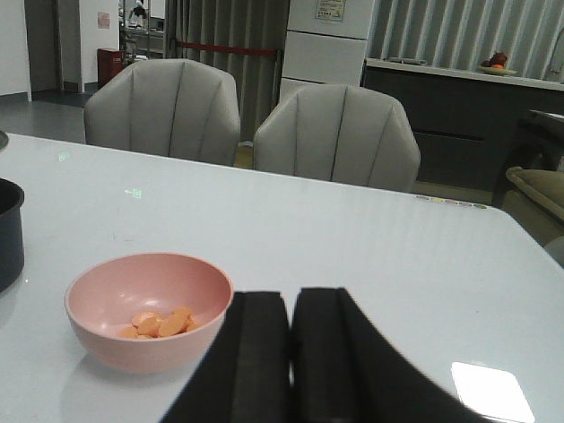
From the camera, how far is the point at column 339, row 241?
~25.5 in.
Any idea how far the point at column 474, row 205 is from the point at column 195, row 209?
~21.4 in.
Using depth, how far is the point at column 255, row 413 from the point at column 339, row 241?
~22.8 in.
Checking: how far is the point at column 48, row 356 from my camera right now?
~14.5 in.
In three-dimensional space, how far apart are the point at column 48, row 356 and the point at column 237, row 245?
~10.8 in.
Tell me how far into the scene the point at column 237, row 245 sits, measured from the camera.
~23.5 in.
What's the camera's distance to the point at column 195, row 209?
~27.4 in.
